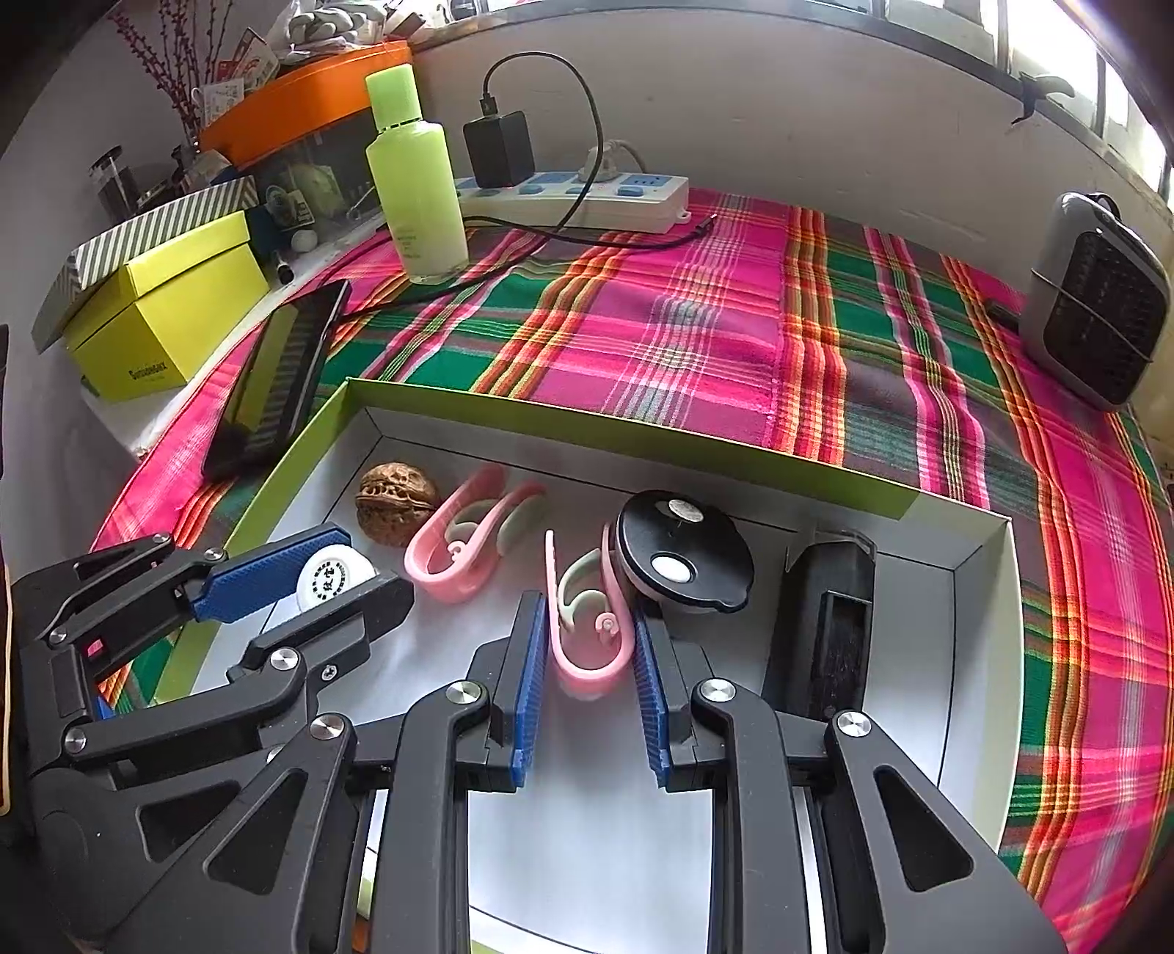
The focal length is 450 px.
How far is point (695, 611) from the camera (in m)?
0.106
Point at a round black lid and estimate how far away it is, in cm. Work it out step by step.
Location: (683, 551)
Endpoints: (611, 531), (754, 573)
Size in pixels = √((754 − 611)² + (573 − 531)²) = 149 px
True size ≈ 4.0 cm
Depth = focal length × true size / size in pixels = 450 × 4.0 / 149 = 12.1 cm
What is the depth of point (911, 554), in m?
0.118
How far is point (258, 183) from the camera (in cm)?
33.1
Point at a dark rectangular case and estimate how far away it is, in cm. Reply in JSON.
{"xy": [826, 624], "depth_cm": 9.8}
